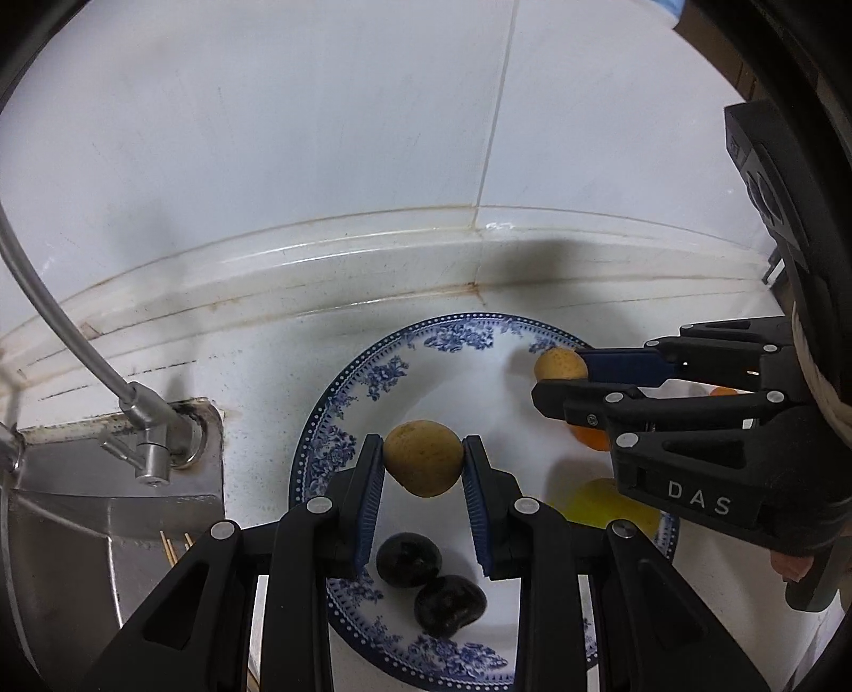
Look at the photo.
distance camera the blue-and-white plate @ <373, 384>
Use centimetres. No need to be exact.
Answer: Approx. 17 cm.
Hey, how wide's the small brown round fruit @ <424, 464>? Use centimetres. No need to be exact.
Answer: Approx. 3 cm.
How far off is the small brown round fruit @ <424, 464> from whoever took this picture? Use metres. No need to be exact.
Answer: Approx. 0.10 m.
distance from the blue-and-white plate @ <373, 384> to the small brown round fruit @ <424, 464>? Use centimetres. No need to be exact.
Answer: Approx. 8 cm.
